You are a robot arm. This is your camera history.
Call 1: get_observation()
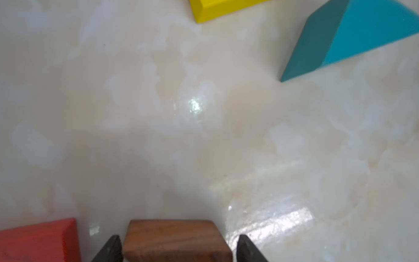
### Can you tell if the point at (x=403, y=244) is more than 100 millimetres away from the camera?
Yes

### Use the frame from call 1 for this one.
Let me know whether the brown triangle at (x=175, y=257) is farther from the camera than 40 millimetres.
Yes

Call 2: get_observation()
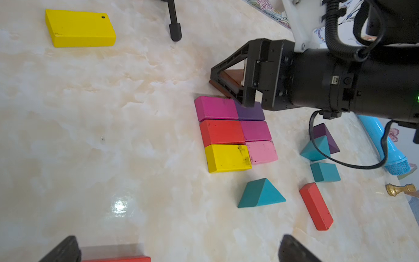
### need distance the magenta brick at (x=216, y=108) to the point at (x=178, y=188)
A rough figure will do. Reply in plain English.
Approximately 108 millimetres.

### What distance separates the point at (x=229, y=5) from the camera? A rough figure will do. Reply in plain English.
Roughly 418 millimetres from the viewpoint.

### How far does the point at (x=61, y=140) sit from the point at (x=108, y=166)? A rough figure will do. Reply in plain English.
They're about 44 millimetres apart.

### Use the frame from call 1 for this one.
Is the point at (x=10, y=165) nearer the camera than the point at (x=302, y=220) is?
Yes

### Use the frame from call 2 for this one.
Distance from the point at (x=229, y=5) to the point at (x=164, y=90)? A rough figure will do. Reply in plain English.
Straight line: 270 millimetres.

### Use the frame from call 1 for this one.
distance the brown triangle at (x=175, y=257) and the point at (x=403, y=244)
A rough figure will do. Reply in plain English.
Approximately 139 millimetres.

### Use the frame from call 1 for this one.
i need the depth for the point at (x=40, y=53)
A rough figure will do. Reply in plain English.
Maybe 87 millimetres.

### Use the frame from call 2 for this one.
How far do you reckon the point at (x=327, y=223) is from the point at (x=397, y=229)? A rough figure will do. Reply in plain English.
Approximately 316 millimetres.

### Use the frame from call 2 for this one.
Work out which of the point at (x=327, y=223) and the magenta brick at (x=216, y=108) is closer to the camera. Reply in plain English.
The magenta brick at (x=216, y=108) is closer to the camera.

